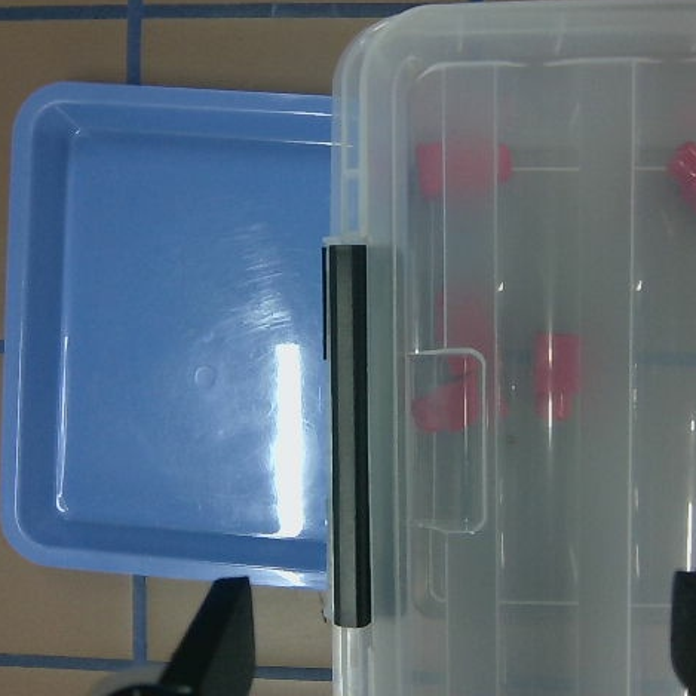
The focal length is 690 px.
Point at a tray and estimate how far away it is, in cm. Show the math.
Location: (178, 324)
Opposite edges: (161, 576), (176, 89)
Apparent size = √((176 − 161)² + (576 − 89)²) = 487 px
Real size ≈ 33.3 cm
Distance from the camera = focal length × real size ÷ apparent size = 690 × 33.3 ÷ 487 = 47.2 cm
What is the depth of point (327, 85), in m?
0.477
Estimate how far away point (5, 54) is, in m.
0.487
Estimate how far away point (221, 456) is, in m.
0.494
